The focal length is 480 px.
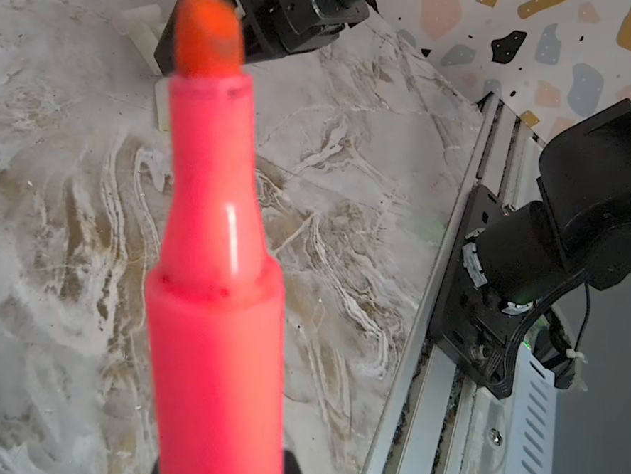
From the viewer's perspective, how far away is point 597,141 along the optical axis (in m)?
0.345

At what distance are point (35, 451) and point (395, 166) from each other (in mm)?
350

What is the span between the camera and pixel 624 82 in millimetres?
621

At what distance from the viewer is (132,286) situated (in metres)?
0.243

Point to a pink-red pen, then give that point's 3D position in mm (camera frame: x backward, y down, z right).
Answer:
(218, 314), at (-49, 7, -10)

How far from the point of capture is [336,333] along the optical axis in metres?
0.314

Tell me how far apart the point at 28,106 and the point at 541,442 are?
0.404 metres

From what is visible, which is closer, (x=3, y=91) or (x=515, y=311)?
(x=3, y=91)

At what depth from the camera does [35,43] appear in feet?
0.894

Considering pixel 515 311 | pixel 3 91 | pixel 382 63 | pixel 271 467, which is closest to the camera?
pixel 271 467

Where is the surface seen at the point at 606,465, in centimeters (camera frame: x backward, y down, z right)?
(-41.6, 16.0, 21.4)

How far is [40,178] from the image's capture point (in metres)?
0.236

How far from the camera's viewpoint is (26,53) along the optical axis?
0.873 feet

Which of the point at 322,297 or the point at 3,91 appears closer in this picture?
the point at 3,91

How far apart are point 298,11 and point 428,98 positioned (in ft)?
1.235

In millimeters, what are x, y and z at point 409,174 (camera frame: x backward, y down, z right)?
(-455, -53, 81)

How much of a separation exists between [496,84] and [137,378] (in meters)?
0.599

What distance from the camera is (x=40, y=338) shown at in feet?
0.671
